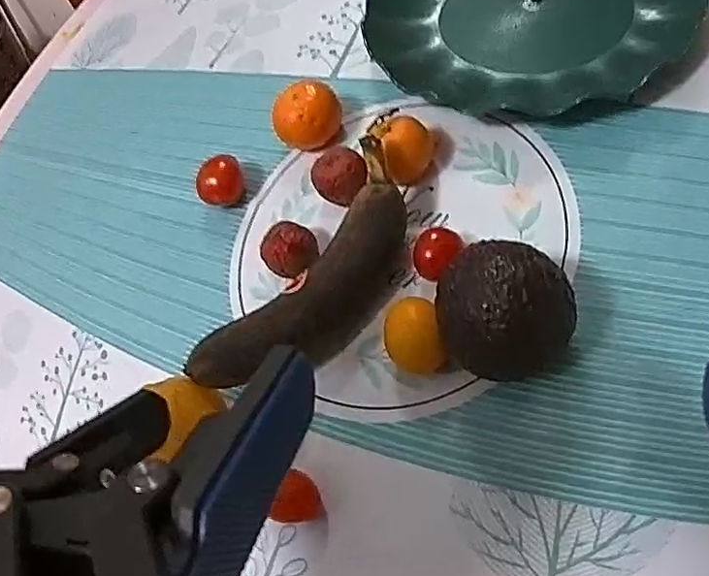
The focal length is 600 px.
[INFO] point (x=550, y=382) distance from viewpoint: 25.9 cm.
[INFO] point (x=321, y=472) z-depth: 28.1 cm.
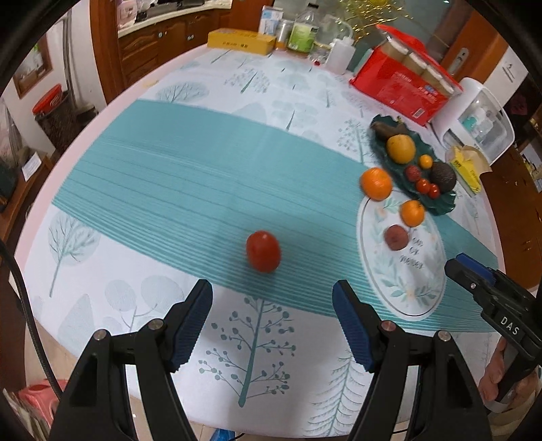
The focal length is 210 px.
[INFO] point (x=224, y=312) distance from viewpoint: 16.8 cm.
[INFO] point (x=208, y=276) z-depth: 17.7 cm.
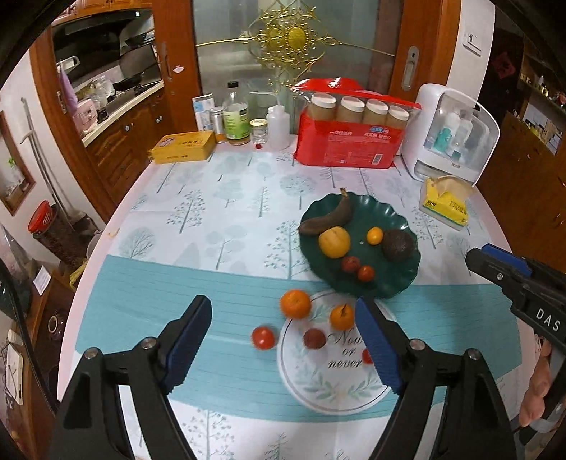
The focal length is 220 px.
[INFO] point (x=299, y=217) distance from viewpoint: 44.2 cm.
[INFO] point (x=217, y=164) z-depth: 55.6 cm.
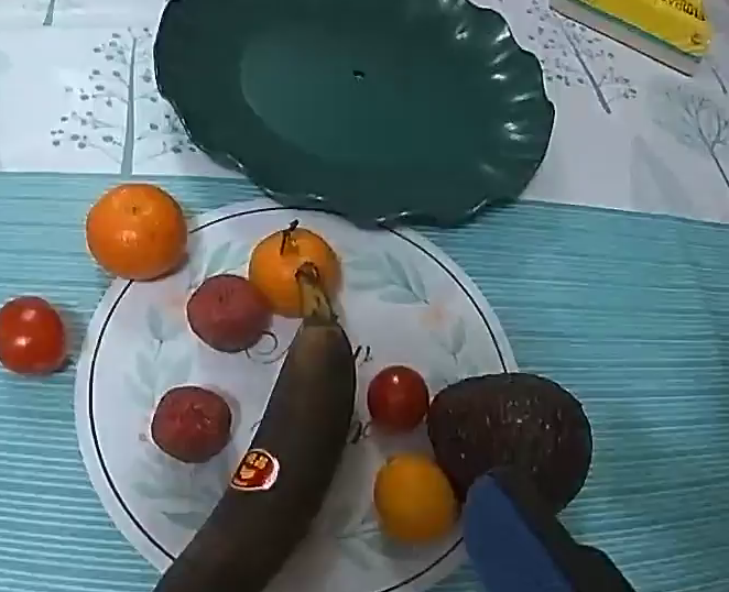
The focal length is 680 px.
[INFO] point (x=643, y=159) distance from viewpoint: 42.9 cm.
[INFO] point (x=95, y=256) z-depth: 28.2 cm.
